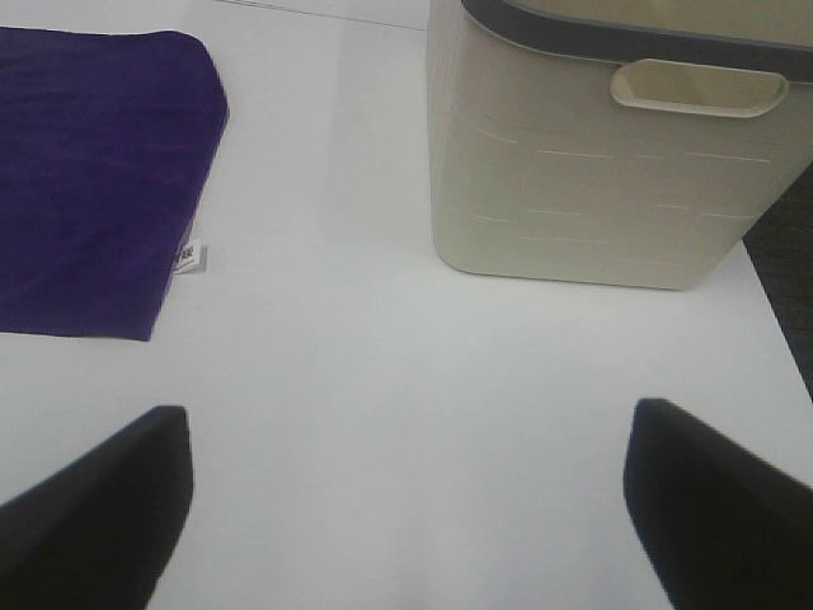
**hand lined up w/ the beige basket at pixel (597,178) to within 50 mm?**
no

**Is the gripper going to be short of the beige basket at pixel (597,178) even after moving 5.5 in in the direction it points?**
yes

